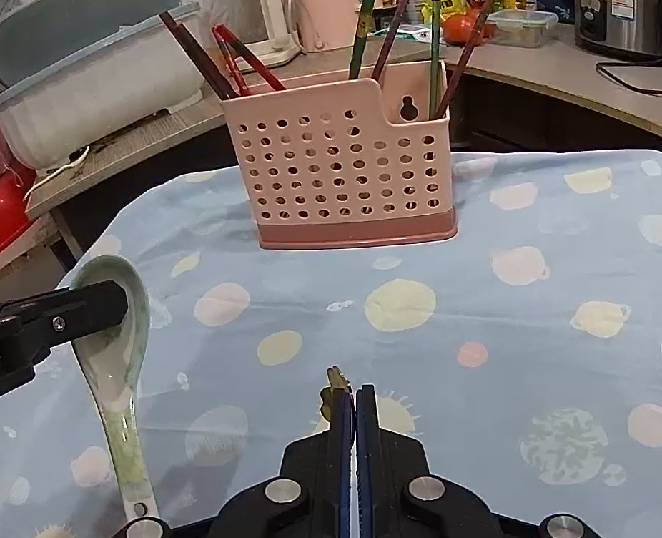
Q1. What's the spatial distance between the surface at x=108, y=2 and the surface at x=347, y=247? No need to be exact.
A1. 0.76 m

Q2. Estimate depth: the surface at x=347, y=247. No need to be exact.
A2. 0.40 m

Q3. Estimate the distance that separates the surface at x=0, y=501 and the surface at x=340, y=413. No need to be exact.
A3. 0.34 m

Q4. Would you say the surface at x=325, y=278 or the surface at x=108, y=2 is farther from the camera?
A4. The surface at x=108, y=2

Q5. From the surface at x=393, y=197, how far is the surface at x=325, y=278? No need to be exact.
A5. 0.09 m

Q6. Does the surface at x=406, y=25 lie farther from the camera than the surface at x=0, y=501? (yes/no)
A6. Yes

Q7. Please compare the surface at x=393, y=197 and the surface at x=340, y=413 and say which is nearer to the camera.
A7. The surface at x=340, y=413

